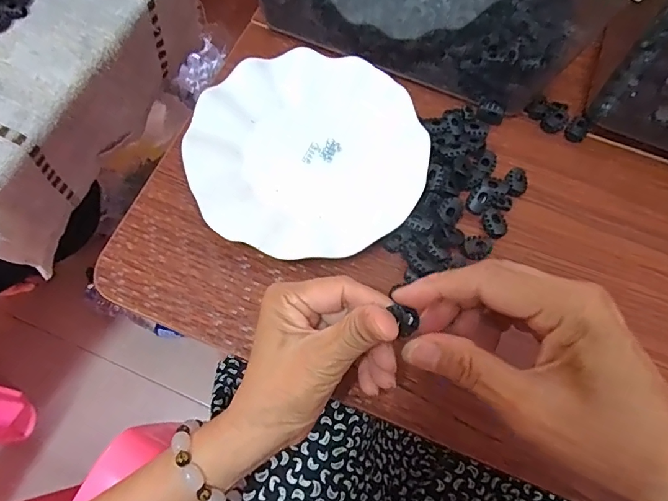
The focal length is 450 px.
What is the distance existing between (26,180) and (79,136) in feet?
0.28

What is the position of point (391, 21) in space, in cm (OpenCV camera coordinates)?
(5.0, -20.3, 40.2)

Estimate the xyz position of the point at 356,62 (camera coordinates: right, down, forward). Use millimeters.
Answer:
(19, -158, 379)

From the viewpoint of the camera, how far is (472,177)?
361mm

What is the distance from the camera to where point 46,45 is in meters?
0.41

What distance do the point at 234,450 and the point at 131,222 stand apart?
191mm

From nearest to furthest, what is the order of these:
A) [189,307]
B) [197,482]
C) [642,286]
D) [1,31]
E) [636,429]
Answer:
1. [636,429]
2. [197,482]
3. [189,307]
4. [642,286]
5. [1,31]

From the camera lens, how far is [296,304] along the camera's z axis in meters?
0.25

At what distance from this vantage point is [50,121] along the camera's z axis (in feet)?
1.29

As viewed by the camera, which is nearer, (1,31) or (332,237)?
(332,237)

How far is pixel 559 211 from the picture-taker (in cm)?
37.3

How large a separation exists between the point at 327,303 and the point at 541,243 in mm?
200

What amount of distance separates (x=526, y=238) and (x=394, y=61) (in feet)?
0.61

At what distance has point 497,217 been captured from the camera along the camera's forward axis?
1.167 feet

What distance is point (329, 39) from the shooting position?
0.40m

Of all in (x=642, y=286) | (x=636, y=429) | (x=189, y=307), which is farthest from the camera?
(x=642, y=286)

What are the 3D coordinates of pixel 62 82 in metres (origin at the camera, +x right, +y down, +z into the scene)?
(-0.253, -0.156, 0.403)

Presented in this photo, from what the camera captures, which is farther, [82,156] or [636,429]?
[82,156]

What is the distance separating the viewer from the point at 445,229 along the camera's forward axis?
33.8 cm

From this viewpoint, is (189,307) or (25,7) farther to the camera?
(25,7)

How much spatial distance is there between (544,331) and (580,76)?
0.32 metres

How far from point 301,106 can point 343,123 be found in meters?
0.04

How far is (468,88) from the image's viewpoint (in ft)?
1.33
